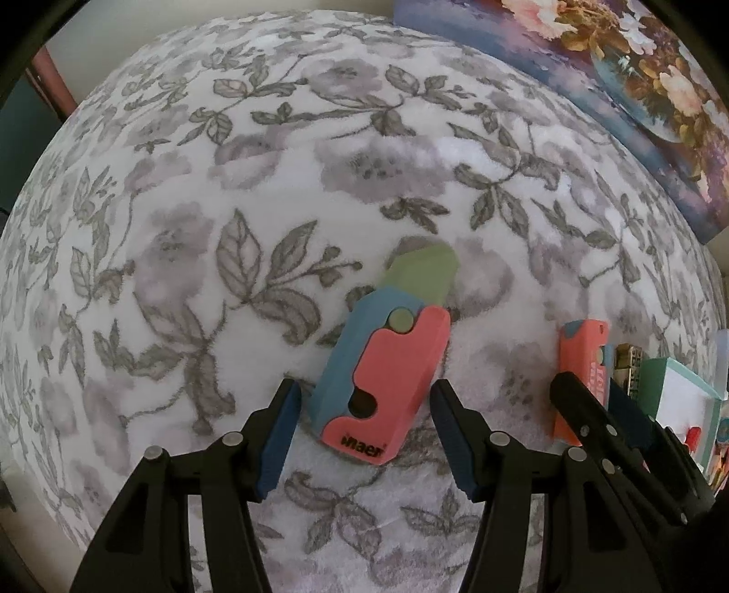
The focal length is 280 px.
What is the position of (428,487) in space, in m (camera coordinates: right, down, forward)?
(0.032, 0.087, 0.117)

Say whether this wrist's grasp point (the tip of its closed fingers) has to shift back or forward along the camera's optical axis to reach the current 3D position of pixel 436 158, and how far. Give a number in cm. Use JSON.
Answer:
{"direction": "forward", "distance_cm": 2.0}

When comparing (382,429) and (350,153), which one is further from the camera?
(350,153)

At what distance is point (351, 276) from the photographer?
0.440 feet

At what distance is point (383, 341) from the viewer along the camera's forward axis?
0.11m

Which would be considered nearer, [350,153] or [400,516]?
[400,516]

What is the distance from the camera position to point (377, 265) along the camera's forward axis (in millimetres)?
136

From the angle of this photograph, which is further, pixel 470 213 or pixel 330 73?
pixel 330 73

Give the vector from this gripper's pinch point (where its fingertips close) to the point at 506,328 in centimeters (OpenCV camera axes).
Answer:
(7.6, -2.7, 0.3)

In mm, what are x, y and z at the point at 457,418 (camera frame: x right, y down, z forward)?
(33, 37, 88)

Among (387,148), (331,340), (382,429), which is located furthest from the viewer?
(387,148)

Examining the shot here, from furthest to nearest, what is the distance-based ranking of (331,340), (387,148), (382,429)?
(387,148), (331,340), (382,429)

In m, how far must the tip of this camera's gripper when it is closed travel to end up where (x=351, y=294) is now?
0.04

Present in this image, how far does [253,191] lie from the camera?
0.14 metres

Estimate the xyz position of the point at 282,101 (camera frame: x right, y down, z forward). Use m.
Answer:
(-0.059, -0.156, 0.157)

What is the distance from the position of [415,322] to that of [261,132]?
0.16 metres

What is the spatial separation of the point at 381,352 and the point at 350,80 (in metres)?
0.21

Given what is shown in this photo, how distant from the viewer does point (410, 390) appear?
10.7cm

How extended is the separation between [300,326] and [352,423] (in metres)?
0.05

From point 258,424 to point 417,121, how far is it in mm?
198

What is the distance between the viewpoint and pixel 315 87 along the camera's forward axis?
0.16 metres

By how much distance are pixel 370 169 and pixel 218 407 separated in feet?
0.50

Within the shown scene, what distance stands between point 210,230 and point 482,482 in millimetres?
167

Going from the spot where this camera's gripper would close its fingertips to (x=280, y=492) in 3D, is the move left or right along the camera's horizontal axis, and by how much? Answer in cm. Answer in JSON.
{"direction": "left", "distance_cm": 4.0}

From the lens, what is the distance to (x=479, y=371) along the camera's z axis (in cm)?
12.9

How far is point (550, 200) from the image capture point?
152 millimetres

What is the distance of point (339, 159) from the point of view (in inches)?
5.74
